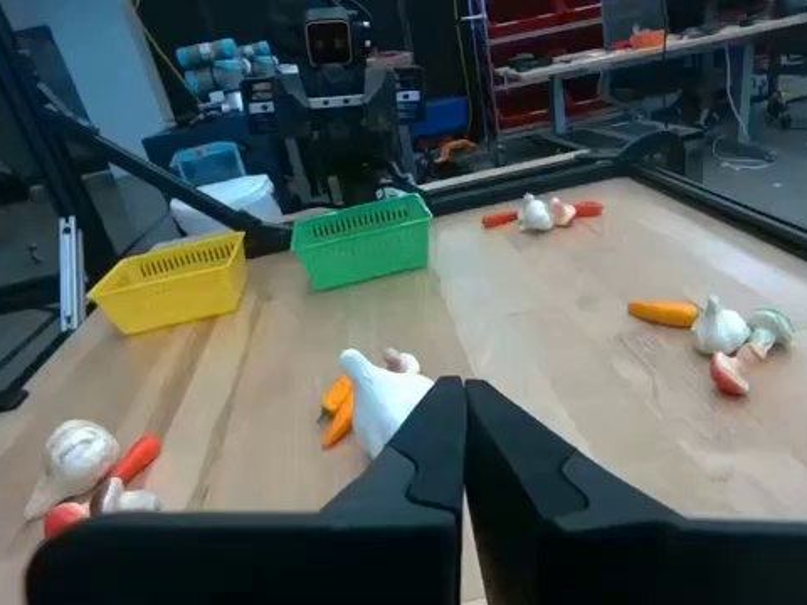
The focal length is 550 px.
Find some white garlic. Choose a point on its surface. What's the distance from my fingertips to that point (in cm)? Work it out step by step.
Where the fingertips would meet: pixel (470, 399), depth: about 10.9 cm
White garlic: pixel (722, 330), depth: about 35.6 cm
Forward = object depth - fingertip depth = 35.6 - 10.9 = 24.7 cm
Right of the fingertips: about 19.0 cm
Down from the fingertips: about -0.3 cm
Distance = sqrt(forward^2 + right^2 + down^2) = sqrt(24.7^2 + 19.0^2 + (-0.3)^2) = 31.2 cm
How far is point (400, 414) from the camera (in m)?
0.32
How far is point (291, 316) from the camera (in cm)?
55.2
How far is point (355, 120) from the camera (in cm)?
55.7
